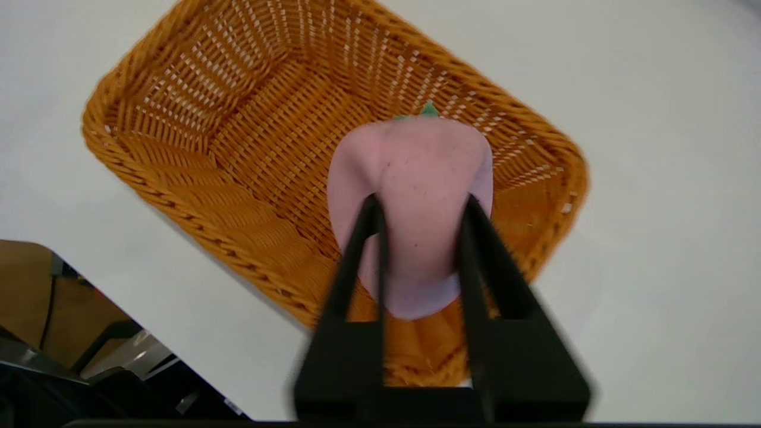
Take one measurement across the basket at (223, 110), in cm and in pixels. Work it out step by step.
Real size ≈ 21.4 cm
Opposite edges: (243, 276), (425, 36)
Size in pixels = √((425 - 243)² + (276 - 36)²) = 301 px
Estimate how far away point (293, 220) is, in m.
0.342
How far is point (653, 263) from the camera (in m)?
0.352
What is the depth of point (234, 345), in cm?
33.1
